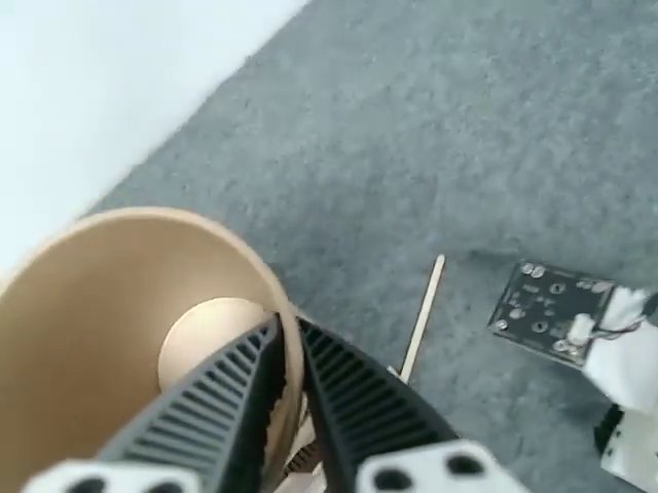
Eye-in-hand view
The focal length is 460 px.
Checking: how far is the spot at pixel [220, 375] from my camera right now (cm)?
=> 10 centimeters
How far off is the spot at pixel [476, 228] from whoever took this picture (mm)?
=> 337 millimeters
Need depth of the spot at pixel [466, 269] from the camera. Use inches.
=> 13 inches
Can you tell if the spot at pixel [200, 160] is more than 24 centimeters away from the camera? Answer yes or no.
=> yes
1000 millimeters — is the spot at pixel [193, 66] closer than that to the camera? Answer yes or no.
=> yes
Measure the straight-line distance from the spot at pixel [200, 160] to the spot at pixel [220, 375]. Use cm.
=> 35 centimeters
